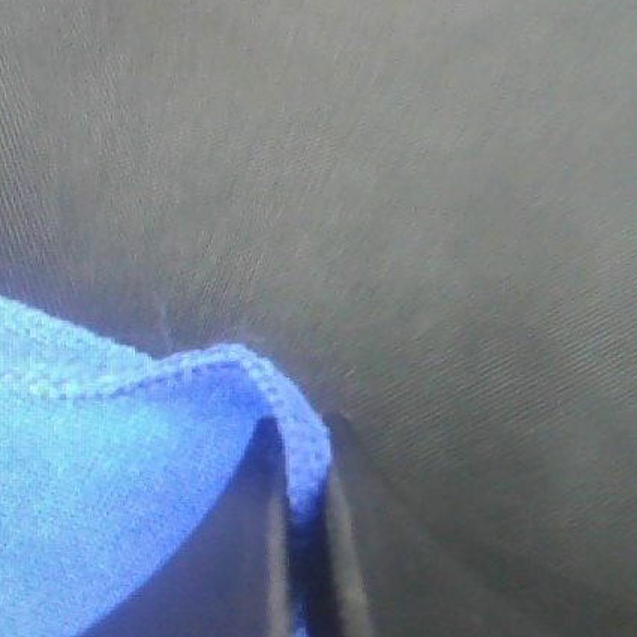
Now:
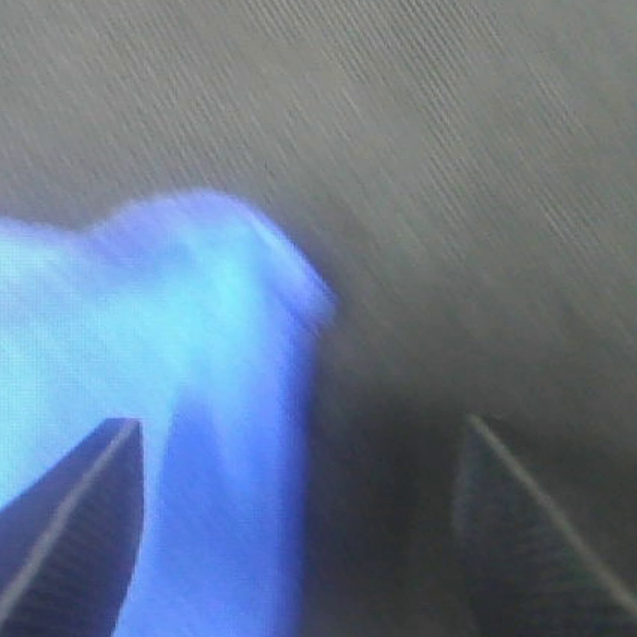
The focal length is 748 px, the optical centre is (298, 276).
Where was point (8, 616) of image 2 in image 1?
on the gripper
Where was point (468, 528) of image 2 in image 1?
on the gripper
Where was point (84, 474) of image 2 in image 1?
on the gripper
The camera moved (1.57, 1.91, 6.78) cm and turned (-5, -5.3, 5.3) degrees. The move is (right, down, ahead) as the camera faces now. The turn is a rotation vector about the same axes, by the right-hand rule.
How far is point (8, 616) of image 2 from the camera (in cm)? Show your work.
In image 1: it moves with the camera, so can't triangulate
Estimated depth ~ 6.9 cm
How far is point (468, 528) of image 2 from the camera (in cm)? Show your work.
In image 1: it moves with the camera, so can't triangulate
Estimated depth ~ 11.6 cm
